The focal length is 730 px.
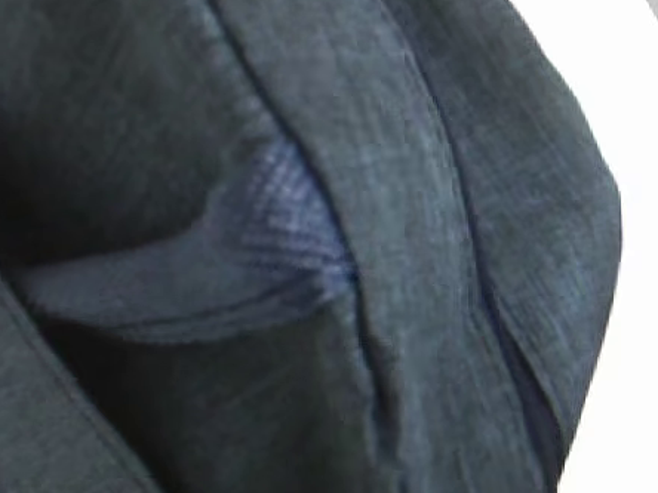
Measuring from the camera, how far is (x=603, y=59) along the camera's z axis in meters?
0.601

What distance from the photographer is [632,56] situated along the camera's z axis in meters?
0.621

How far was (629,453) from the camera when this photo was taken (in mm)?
448

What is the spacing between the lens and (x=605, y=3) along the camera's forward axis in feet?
2.083

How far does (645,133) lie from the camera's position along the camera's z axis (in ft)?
1.911

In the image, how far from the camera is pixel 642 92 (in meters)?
0.606

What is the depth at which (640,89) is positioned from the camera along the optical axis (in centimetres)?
60.7
